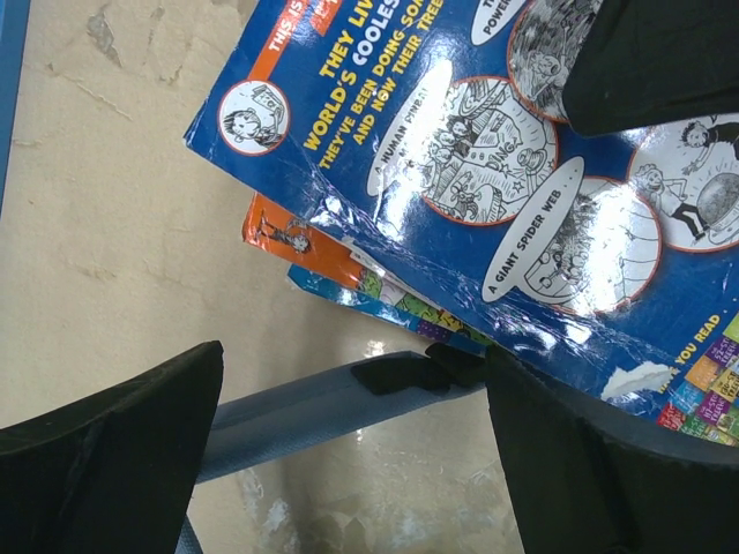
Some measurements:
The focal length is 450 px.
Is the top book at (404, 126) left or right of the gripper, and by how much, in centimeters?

1.7 centimeters right

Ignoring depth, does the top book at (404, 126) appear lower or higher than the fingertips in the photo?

Higher

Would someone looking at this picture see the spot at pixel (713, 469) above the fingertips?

No

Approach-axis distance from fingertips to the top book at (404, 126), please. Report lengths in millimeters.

Approx. 40 millimeters

